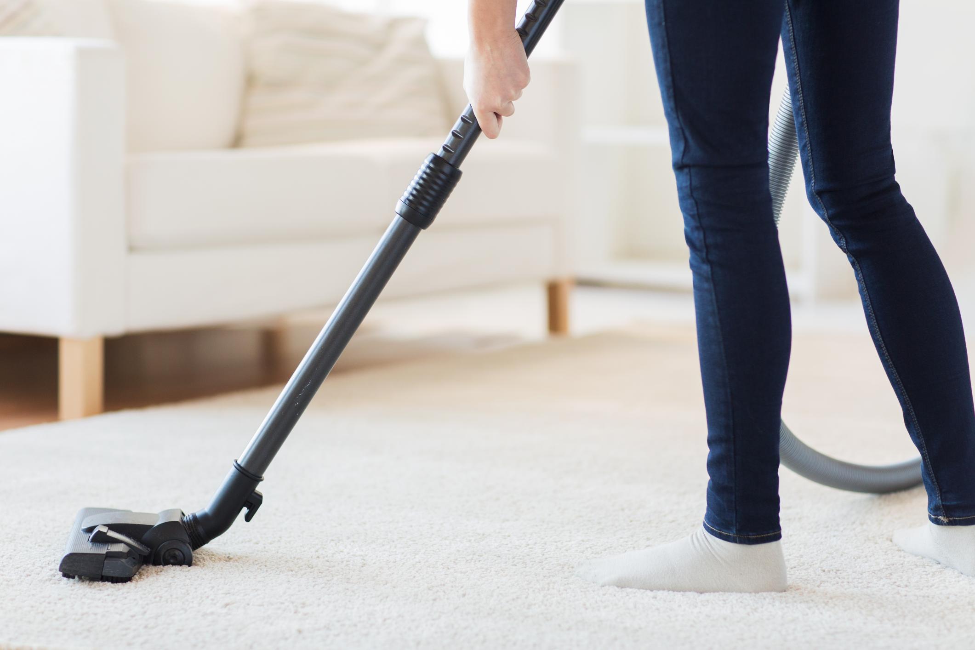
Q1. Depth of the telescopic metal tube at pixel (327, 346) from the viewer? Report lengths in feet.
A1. 6.8ft

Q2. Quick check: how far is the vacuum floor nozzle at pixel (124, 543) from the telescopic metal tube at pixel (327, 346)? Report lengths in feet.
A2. 1.2ft

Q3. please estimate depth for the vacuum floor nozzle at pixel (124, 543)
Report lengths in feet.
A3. 6.8ft

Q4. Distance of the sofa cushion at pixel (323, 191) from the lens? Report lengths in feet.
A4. 11.6ft

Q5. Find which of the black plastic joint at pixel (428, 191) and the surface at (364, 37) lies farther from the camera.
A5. The surface at (364, 37)

